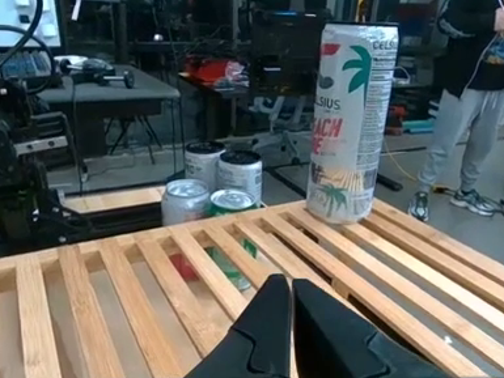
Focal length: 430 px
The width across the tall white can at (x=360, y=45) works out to 0.05 m.
